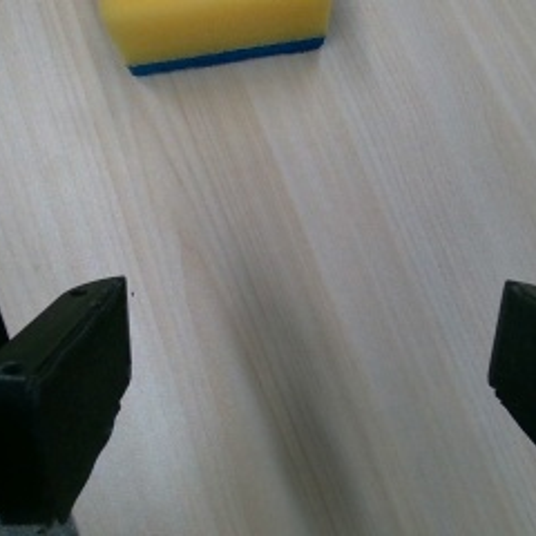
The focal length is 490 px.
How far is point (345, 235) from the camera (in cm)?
16.5
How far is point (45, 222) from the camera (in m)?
0.165
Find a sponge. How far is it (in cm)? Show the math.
Pixel: (173, 34)
Opposite edges: (112, 37), (322, 37)
Size in the image = 322 − 112 = 210 px
Real size ≈ 6.8 cm
Depth = focal length × real size / size in the image = 490 × 6.8 / 210 = 15.9 cm
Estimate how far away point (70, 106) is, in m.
0.169
